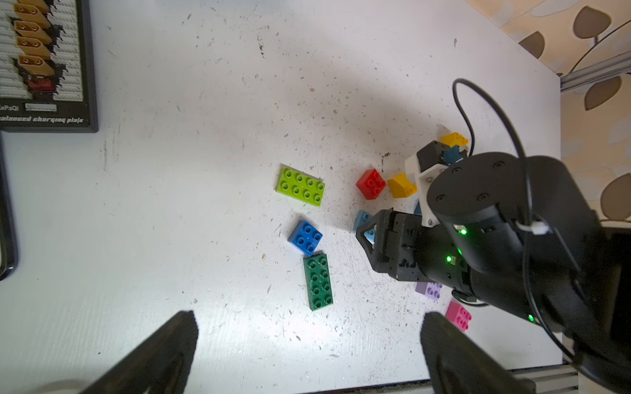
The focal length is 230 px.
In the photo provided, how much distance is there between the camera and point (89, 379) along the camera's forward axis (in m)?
0.216

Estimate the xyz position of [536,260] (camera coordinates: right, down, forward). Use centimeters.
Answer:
(14.6, 3.9, 15.9)

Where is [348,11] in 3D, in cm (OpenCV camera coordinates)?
(5.2, -28.0, 37.2)

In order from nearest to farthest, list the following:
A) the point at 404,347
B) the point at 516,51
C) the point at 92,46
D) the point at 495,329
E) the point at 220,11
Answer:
1. the point at 92,46
2. the point at 220,11
3. the point at 404,347
4. the point at 495,329
5. the point at 516,51

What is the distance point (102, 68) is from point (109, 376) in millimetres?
291

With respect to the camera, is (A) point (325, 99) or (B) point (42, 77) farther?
(A) point (325, 99)

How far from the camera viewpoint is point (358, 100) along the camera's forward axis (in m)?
0.370

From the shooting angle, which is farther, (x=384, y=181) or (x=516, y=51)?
(x=516, y=51)

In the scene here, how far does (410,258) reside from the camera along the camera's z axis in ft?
0.846

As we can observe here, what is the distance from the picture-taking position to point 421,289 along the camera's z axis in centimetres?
38.8

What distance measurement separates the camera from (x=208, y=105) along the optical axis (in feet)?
0.903

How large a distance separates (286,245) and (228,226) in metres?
0.078

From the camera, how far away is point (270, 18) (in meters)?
0.316

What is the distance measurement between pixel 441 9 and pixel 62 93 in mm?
614

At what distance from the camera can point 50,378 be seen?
20.5 cm

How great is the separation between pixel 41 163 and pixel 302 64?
30.5 centimetres

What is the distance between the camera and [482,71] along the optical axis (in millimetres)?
518

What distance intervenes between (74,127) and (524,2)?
82.7cm

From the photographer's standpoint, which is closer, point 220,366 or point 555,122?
point 220,366

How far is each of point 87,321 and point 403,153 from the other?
17.63 inches

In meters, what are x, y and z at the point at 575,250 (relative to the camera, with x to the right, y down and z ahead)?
(0.154, 0.029, 0.143)

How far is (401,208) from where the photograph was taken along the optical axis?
0.393m

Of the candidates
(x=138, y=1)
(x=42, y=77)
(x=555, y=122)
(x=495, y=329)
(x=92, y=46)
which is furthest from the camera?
(x=555, y=122)
